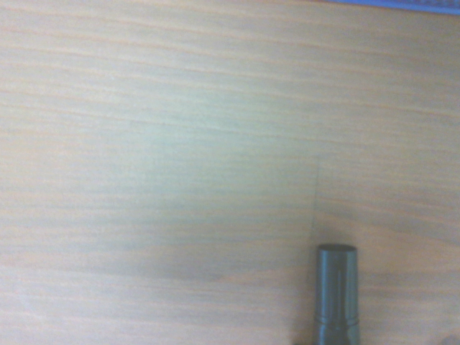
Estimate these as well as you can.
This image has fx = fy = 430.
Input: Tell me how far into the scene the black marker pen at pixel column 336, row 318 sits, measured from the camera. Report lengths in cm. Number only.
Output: 13.8
